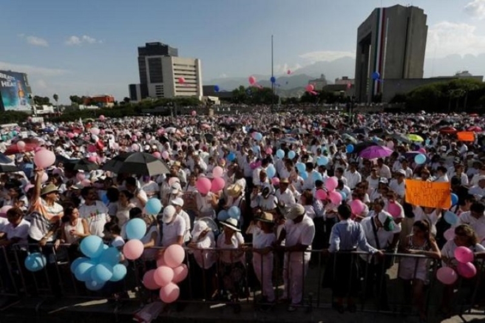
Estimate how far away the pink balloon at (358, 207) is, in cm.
431.6
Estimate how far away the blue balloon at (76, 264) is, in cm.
326.2
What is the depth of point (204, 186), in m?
5.020
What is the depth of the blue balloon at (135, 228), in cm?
330.9
